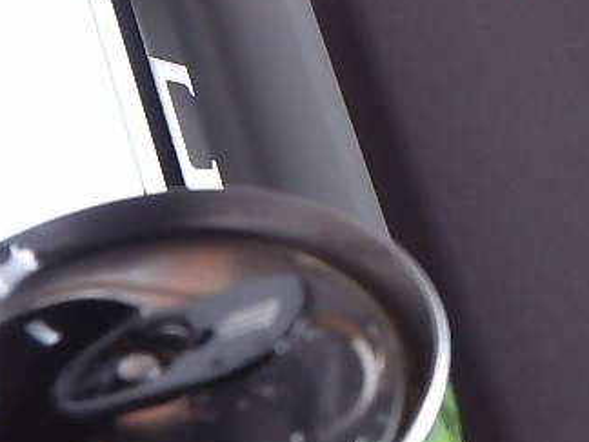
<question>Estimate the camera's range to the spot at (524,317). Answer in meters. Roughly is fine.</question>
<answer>roughly 0.40 m</answer>
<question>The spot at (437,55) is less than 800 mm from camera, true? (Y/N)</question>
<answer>Y</answer>
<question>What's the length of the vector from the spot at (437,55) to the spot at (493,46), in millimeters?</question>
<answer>roughly 29 mm</answer>
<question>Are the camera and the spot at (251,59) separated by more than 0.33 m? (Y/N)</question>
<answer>Y</answer>
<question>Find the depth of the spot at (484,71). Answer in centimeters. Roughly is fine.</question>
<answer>roughly 41 cm</answer>
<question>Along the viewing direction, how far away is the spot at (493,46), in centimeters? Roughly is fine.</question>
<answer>roughly 41 cm</answer>
